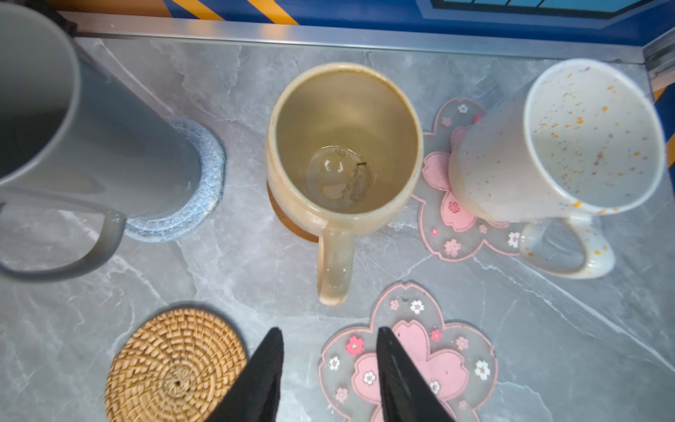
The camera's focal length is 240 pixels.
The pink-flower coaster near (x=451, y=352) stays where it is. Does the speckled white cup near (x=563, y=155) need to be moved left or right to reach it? left
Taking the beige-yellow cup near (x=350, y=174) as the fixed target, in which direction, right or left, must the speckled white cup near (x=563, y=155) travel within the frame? left
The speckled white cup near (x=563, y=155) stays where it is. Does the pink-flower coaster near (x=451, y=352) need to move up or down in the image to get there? up
